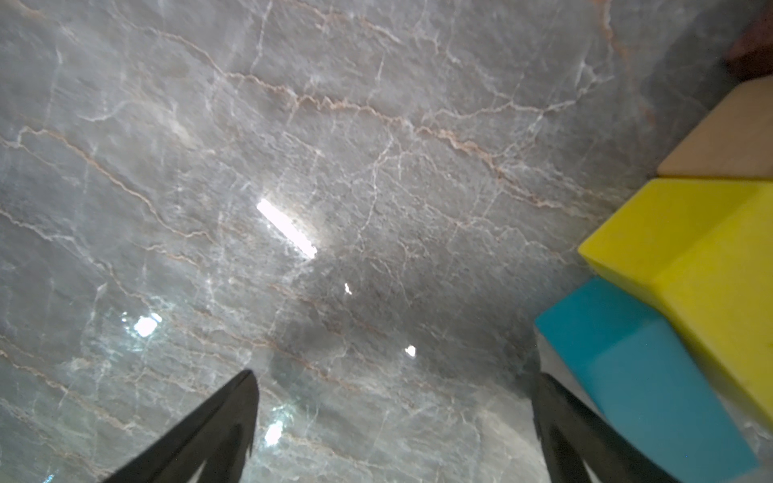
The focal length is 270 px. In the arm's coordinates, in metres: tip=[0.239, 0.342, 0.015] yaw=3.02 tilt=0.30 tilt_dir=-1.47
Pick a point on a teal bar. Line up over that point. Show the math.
Teal bar: at (640, 376)
Spot straight below the gripper: (394, 375)
Offset right in the picture ≈ 0.063 m
Offset up in the picture ≈ 0.023 m
Picture right, in the arm's axes = (cos(yaw), sin(yaw)) = (cos(3.02), sin(3.02)) = (-0.993, 0.121)
Picture up, in the arm's axes = (-sin(yaw), cos(yaw)) = (-0.121, -0.993)
Move = offset right × picture right + offset up × picture up = 0.063 × (-0.993, 0.121) + 0.023 × (-0.121, -0.993) = (-0.065, -0.015) m
Goal = tip + move = (0.239, 0.342) + (-0.065, -0.015) = (0.174, 0.327) m
Distance to move = √((-0.065)² + (-0.015)²) = 0.067 m
Lined up before moving (within 0.02 m)? 0.067 ≥ 0.02, so no
